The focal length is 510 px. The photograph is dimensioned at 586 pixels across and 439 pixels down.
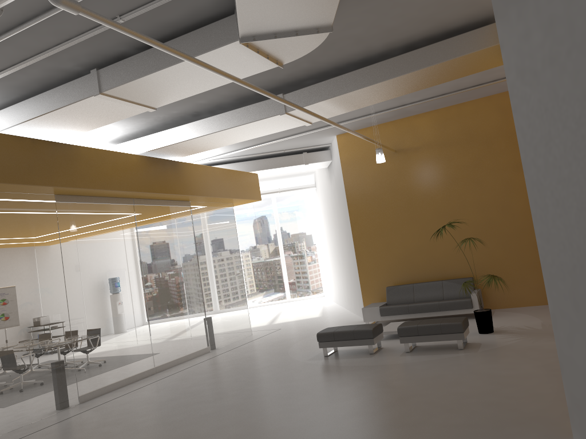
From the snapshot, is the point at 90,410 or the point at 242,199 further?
the point at 242,199

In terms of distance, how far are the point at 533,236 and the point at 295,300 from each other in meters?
11.0

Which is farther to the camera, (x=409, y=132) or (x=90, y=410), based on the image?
(x=409, y=132)

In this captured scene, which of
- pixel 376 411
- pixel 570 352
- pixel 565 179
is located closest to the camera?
pixel 565 179

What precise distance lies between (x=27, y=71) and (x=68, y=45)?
37.9 inches

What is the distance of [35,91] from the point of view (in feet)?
22.7

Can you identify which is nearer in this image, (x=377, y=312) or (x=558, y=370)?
(x=558, y=370)

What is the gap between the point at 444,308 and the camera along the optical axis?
10.2 meters

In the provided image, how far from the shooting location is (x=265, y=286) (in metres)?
20.0

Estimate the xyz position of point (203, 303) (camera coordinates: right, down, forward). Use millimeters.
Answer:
(-1932, 1821, 10949)

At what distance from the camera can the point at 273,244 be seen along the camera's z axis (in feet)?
66.0

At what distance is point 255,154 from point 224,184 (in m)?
1.83

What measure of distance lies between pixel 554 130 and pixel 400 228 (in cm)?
807

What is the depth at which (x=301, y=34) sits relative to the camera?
17.8ft

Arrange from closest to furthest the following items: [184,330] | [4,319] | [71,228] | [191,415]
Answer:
[191,415] → [4,319] → [71,228] → [184,330]

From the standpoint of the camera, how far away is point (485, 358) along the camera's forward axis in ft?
22.4

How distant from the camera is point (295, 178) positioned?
59.4 ft

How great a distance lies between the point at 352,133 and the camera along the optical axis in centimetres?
907

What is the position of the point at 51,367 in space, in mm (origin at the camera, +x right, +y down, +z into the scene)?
(-3560, 2192, 7490)

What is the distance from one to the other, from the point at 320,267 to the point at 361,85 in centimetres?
1322

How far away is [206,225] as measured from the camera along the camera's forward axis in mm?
11522

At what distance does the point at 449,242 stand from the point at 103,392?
7510 mm

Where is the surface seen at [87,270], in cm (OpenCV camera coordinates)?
(-339, 84, 837)
